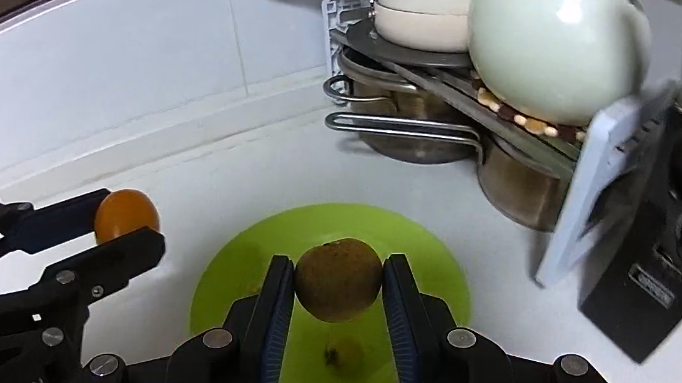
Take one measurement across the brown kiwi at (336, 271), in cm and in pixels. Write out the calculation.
Real size: about 2.5 cm
Opposite edges: (328, 242), (350, 319)
Apparent size = sqrt((350 - 328)^2 + (319 - 242)^2) = 80 px
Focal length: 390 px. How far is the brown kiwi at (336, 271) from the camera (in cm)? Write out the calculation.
Depth = focal length * real size / apparent size = 390 * 2.5 / 80 = 12.2 cm
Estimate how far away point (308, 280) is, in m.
0.11
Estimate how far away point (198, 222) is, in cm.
39.5
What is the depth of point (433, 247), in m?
0.32
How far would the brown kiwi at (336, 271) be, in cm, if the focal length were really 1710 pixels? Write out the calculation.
Depth = focal length * real size / apparent size = 1710 * 2.5 / 80 = 53.4 cm
